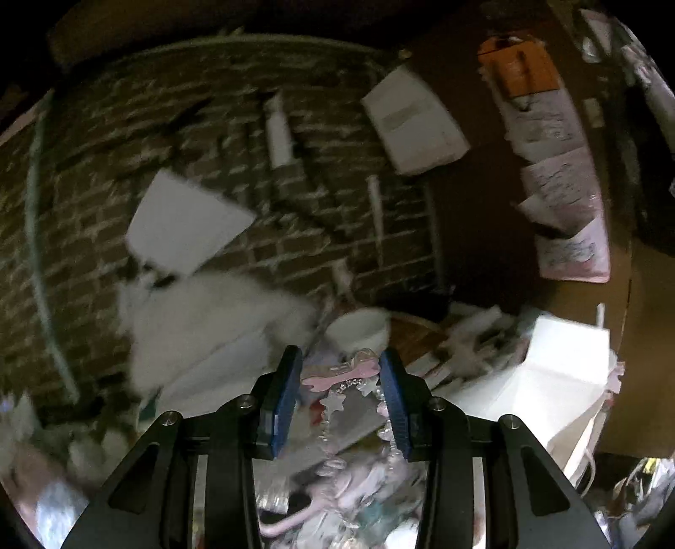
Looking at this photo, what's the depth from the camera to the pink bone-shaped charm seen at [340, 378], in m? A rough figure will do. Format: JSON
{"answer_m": 0.13}

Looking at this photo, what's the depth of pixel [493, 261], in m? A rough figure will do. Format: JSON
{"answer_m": 0.62}

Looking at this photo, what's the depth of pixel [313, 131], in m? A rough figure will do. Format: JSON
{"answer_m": 0.63}

